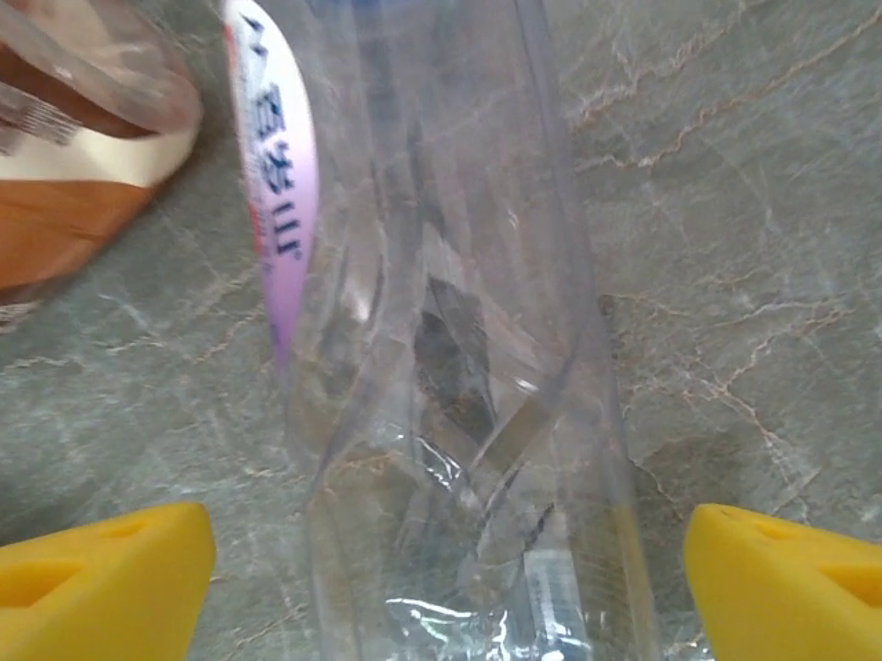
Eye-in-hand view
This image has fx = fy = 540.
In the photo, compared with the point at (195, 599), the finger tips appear higher.
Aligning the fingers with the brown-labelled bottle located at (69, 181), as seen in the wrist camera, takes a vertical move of 5.4 cm up.
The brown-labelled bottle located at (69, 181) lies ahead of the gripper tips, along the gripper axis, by 2.9 cm.
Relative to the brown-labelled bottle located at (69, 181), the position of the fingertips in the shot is lower.
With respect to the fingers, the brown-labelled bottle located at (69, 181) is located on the left.
